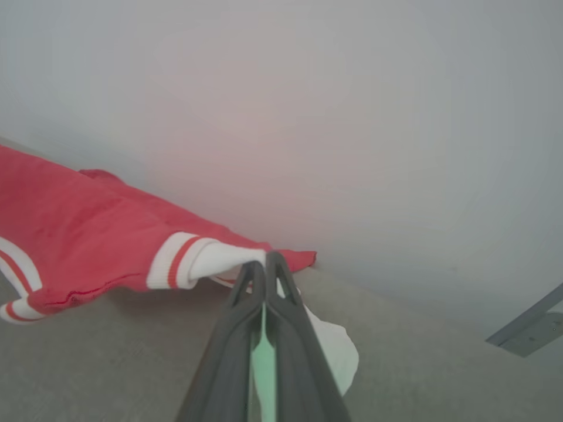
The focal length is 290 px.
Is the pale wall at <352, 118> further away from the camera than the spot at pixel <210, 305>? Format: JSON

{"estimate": true}

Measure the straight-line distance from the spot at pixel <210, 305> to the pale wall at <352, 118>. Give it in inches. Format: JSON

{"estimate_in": 9}

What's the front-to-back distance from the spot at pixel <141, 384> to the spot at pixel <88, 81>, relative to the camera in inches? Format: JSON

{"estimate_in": 7}

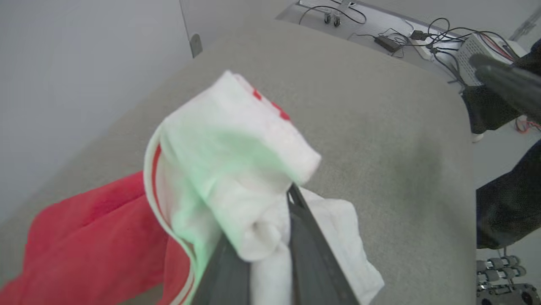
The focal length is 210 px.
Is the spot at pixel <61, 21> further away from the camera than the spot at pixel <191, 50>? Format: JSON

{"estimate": false}

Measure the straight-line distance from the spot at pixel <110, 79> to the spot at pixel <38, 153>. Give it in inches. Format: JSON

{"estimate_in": 6}

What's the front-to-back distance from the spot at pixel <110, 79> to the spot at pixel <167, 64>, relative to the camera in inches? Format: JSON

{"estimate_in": 4}

